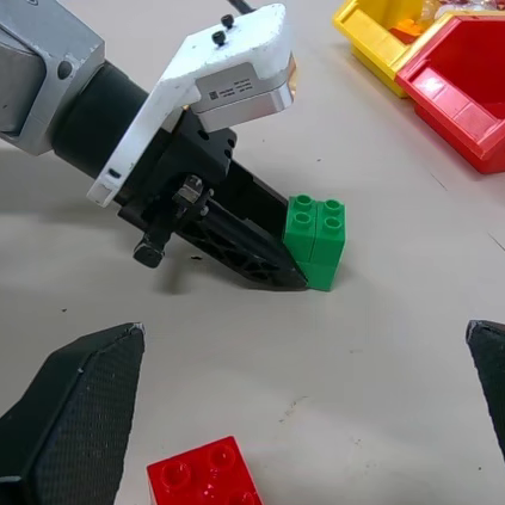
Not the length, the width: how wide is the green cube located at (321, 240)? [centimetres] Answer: 3
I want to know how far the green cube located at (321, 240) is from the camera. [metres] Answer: 0.23
